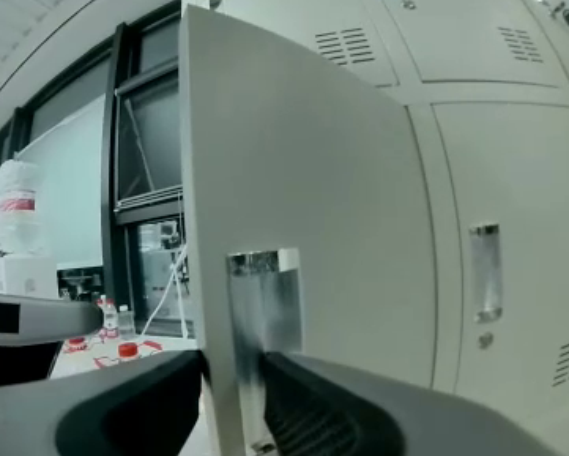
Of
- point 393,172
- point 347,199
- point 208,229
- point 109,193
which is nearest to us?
point 208,229

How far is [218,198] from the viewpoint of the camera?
115 mm

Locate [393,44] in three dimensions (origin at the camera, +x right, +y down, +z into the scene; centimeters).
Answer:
(15.3, -23.7, 26.7)

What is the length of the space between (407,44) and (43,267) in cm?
143.4

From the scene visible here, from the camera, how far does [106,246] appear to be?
1.078 metres

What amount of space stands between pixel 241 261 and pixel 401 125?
0.224 metres

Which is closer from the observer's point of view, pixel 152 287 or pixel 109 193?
pixel 109 193

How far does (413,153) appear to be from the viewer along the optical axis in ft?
0.820

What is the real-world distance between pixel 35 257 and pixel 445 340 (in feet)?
4.554

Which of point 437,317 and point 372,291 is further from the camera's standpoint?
point 437,317

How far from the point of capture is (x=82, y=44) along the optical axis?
1.218 metres

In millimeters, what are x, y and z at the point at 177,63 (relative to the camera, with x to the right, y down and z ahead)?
(-567, -945, 1102)

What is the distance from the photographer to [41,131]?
1.503 meters

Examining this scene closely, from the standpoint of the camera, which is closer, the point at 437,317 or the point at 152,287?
the point at 437,317

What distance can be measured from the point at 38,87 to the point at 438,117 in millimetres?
3055

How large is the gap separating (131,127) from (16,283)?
3.685ft

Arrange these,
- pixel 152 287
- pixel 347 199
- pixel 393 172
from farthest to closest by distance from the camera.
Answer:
1. pixel 152 287
2. pixel 393 172
3. pixel 347 199

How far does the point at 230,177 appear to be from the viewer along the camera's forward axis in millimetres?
119

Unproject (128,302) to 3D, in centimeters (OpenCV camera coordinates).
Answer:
(-89.4, 44.0, 115.5)

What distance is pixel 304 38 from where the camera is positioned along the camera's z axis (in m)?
0.284

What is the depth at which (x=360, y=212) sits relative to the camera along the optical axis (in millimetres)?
165

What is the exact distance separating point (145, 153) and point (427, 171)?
1.525m

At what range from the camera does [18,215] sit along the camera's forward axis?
2.191 ft
